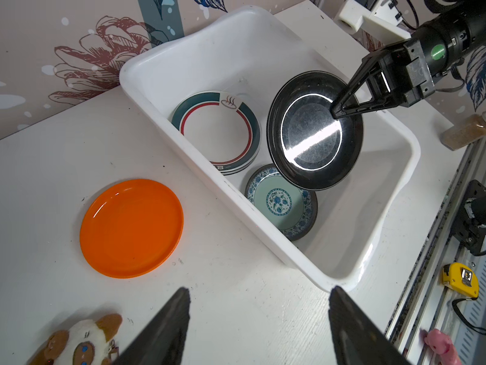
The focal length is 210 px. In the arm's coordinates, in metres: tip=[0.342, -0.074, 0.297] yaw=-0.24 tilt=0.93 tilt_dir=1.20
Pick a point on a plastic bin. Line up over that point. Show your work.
Plastic bin: pixel (220, 47)
Going straight down, the gripper lands at: (225, 288)
Gap right in the picture ≈ -0.041 m
Gap up in the picture ≈ 0.400 m
Picture right, in the arm's axes = (cos(yaw), sin(yaw)) = (cos(-0.24), sin(-0.24)) = (0.971, -0.238)
Picture up, in the arm's axes = (-sin(yaw), cos(yaw)) = (0.238, 0.971)
Move = gap right × picture right + gap up × picture up = -0.041 × (0.971, -0.238) + 0.400 × (0.238, 0.971) = (0.055, 0.398) m
Goal = tip + move = (0.342, -0.074) + (0.055, 0.398) = (0.397, 0.324) m
Length of the move = √(0.055² + 0.398²) = 0.402 m
Already lined up (within 0.02 m)? 0.402 ≥ 0.02, so no
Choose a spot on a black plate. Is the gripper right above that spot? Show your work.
Black plate: pixel (314, 131)
Going straight down, the gripper lands at: (225, 288)
Gap right in the picture ≈ 0.106 m
Gap up in the picture ≈ 0.191 m
Picture right, in the arm's axes = (cos(yaw), sin(yaw)) = (cos(-0.24), sin(-0.24)) = (0.971, -0.238)
Picture up, in the arm's axes = (-sin(yaw), cos(yaw)) = (0.238, 0.971)
Move = gap right × picture right + gap up × picture up = 0.106 × (0.971, -0.238) + 0.191 × (0.238, 0.971) = (0.148, 0.160) m
Goal = tip + move = (0.342, -0.074) + (0.148, 0.160) = (0.490, 0.086) m
Length of the move = √(0.148² + 0.160²) = 0.218 m
Lined up (within 0.02 m)? 0.218 ≥ 0.02, so no
